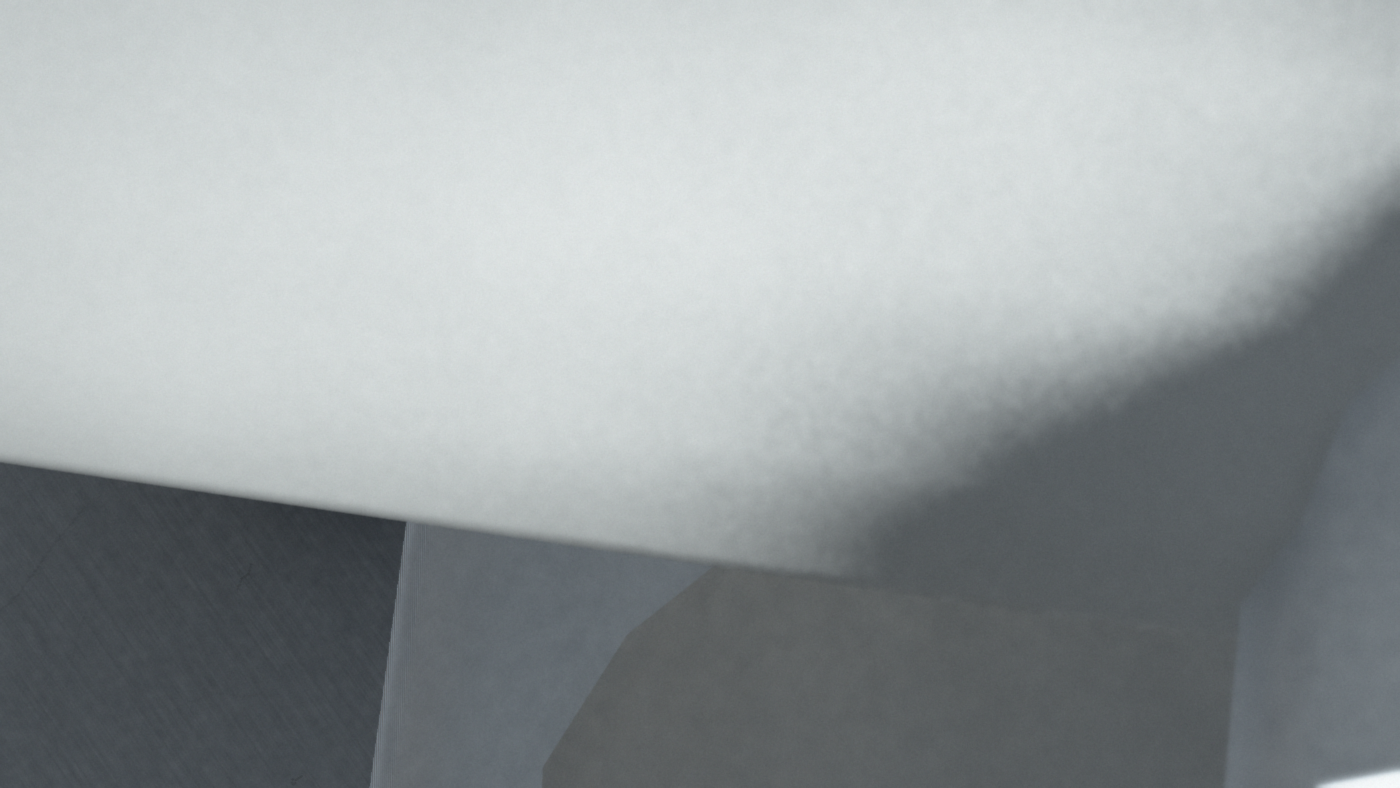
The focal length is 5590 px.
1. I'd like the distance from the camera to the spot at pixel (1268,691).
37.4 centimeters
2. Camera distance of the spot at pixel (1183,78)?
36.4 centimeters
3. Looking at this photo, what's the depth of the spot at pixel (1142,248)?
36.6 centimeters
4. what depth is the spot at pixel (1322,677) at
36.2 centimeters
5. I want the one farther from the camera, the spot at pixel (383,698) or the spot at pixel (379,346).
The spot at pixel (383,698)
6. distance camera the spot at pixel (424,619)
62.2 centimeters
